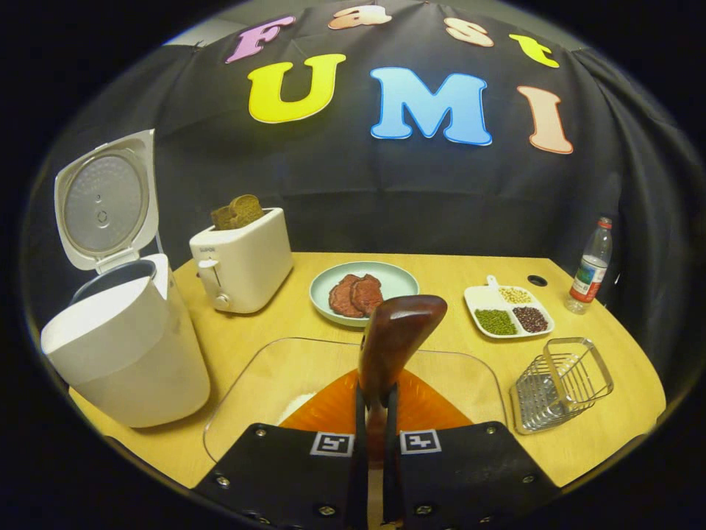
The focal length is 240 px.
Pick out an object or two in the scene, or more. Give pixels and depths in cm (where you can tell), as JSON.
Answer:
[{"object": "water bottle", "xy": [589, 266]}, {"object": "wire chopstick holder", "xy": [559, 383]}, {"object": "dark wooden spoon", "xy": [395, 342], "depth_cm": 8.5}, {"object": "white rice cooker", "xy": [120, 354]}, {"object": "white toaster", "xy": [243, 258], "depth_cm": 35.1}, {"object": "wooden table", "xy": [607, 411]}]

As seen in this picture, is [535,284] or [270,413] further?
[535,284]

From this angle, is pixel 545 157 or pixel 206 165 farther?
pixel 206 165

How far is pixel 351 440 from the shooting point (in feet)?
0.203

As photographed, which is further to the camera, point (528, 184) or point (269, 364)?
point (528, 184)

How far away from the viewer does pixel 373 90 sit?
492 mm

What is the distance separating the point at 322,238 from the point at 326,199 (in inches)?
5.13

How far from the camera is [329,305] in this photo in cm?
41.2

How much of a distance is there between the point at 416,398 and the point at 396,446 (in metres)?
0.038

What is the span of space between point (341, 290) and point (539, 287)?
0.453 metres

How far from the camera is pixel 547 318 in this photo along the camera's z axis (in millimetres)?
307

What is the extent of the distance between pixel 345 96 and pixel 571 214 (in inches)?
32.97

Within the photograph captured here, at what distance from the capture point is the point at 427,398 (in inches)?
3.69

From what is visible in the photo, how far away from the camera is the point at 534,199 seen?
1.747 ft

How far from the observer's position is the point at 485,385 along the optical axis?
229 millimetres

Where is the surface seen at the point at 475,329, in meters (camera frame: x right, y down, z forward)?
(0.198, 0.120, 0.334)

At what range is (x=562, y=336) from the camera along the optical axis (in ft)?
0.877

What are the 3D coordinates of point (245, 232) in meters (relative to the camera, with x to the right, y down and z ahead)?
(-0.176, -0.059, 0.351)
